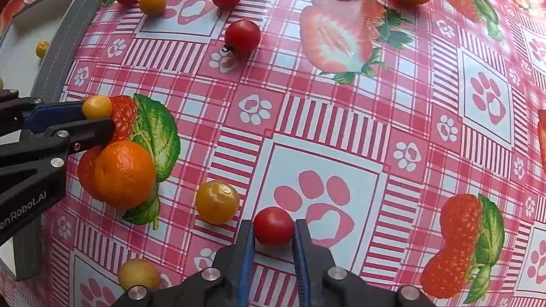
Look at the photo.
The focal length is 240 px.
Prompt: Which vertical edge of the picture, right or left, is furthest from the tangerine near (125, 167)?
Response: right

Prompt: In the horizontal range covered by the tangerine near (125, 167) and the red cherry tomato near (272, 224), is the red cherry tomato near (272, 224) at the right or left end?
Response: right

